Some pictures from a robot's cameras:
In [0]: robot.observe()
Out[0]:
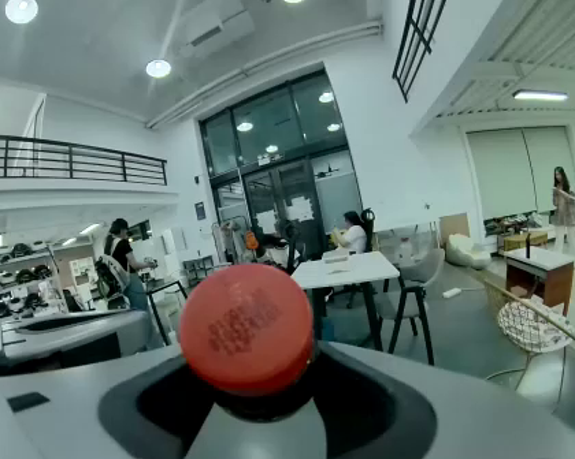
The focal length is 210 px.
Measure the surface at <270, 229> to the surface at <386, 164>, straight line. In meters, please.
About 2.82 m.
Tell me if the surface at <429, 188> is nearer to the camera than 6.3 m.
Yes.
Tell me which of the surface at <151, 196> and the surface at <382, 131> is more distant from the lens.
The surface at <151, 196>.
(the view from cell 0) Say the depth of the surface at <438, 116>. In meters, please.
About 3.26 m.
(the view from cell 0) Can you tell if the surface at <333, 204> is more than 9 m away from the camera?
No.
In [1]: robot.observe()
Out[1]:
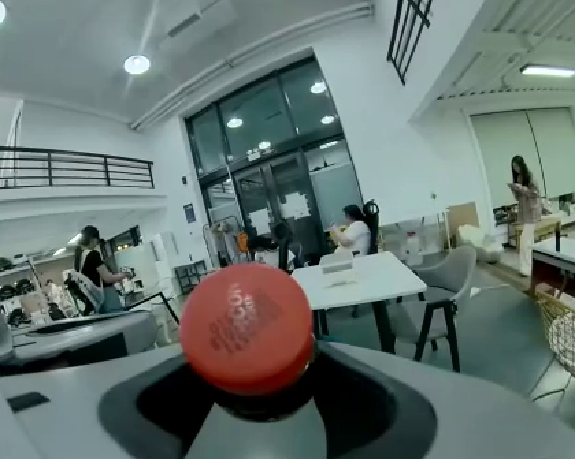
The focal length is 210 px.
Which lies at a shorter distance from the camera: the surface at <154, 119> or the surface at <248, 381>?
The surface at <248, 381>.
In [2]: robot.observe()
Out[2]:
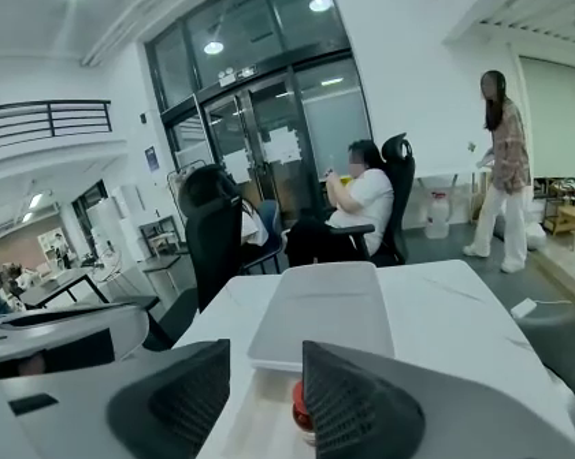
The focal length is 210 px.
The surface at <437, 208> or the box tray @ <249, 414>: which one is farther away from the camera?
The surface at <437, 208>.
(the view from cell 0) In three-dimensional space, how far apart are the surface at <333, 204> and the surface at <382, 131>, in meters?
About 1.76 m.
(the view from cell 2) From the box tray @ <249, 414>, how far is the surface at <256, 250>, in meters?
About 1.39 m.
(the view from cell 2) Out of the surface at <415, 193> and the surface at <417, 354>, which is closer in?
The surface at <417, 354>.
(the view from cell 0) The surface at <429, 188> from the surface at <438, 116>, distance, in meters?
About 1.41 m.
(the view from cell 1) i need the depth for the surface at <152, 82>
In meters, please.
About 3.54 m.
